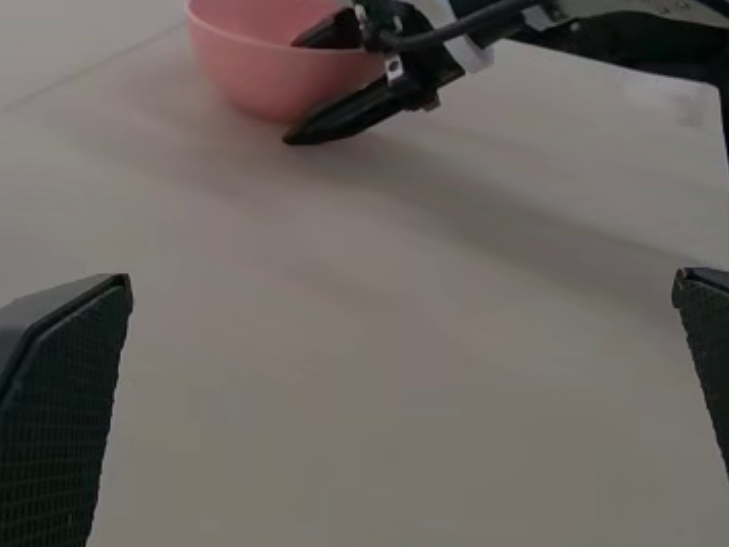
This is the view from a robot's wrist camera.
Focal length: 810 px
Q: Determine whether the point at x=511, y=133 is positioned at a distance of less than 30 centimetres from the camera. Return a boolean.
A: false
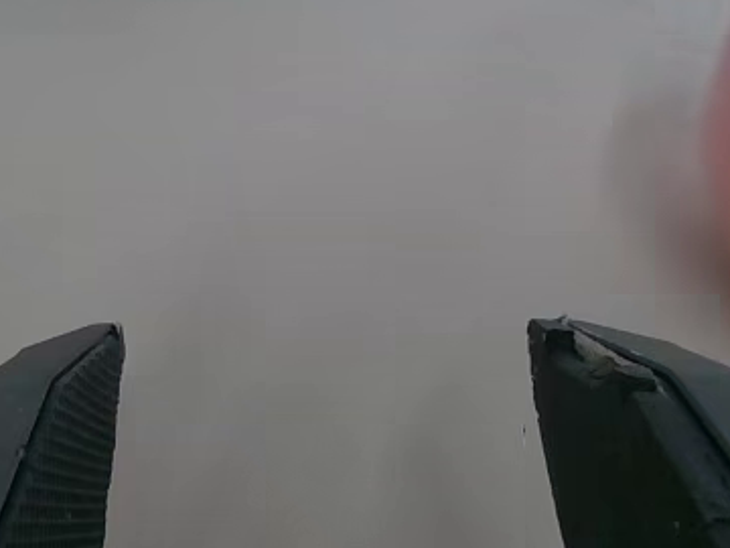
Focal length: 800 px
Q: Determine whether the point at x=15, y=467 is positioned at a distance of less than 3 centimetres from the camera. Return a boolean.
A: false
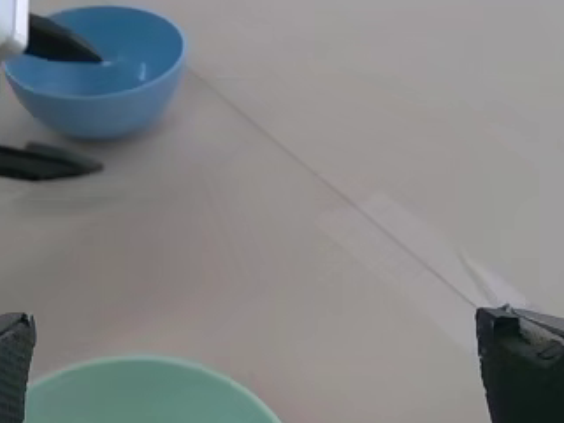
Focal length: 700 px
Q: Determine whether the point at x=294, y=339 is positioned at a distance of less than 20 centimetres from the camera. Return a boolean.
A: false
